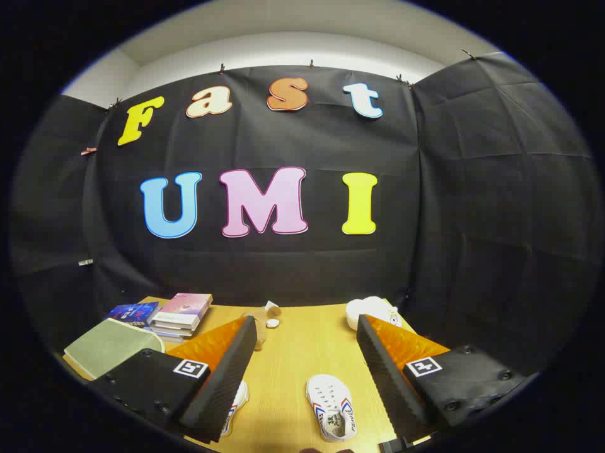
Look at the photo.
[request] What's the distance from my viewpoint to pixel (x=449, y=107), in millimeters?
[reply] I'd say 662 millimeters.
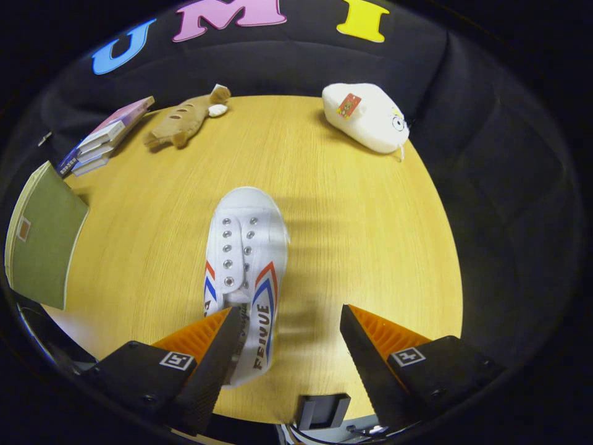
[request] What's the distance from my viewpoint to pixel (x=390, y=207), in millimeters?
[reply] I'd say 285 millimeters.
